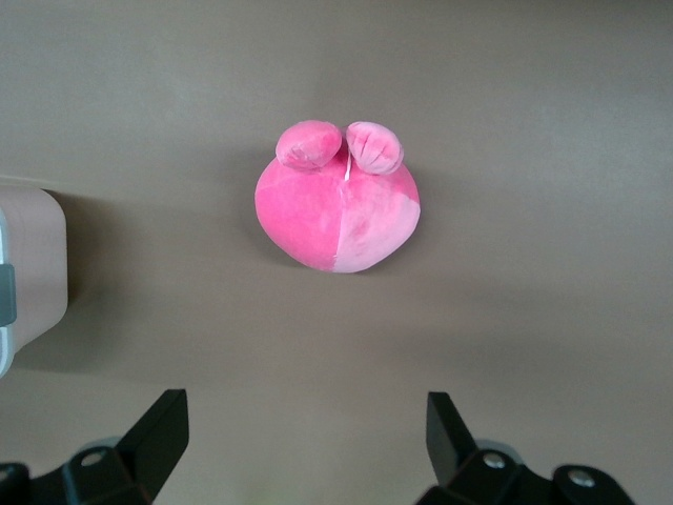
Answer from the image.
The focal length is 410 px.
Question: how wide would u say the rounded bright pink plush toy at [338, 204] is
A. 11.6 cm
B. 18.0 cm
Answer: B

